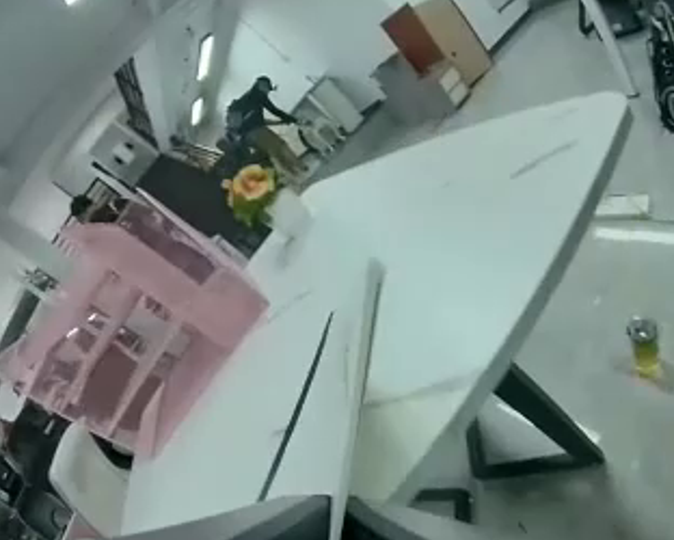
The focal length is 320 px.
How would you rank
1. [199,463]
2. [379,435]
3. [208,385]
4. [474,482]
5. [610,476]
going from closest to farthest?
1. [379,435]
2. [199,463]
3. [208,385]
4. [610,476]
5. [474,482]

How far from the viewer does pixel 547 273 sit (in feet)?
0.502

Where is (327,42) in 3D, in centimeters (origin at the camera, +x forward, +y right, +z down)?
(363.6, -11.5, -272.0)

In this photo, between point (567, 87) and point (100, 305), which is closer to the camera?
point (100, 305)

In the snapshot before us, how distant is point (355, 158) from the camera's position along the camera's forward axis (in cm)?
390.0

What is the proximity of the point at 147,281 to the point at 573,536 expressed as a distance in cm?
97.7

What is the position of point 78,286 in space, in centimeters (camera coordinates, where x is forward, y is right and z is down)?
(35.7, -32.9, 0.7)

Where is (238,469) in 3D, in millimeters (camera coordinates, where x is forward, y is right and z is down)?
(236, -86, 167)

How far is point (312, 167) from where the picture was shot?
4239 mm

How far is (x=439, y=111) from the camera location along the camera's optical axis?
2920 millimetres

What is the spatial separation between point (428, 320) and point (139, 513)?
48.0 centimetres

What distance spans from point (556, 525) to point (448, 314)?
785 millimetres

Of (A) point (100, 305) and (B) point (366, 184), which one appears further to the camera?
(B) point (366, 184)

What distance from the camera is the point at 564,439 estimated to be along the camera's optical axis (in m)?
0.503

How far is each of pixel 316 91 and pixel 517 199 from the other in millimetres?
4362

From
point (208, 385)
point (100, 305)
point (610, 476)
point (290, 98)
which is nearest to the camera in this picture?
point (100, 305)

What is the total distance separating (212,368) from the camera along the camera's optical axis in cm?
44.3

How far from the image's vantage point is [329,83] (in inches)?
155.35

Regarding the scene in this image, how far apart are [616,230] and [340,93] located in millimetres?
3823

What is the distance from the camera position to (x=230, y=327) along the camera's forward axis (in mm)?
439

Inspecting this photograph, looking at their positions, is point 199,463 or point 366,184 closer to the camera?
point 199,463

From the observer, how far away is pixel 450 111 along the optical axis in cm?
285.3

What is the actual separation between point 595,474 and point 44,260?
4.033m
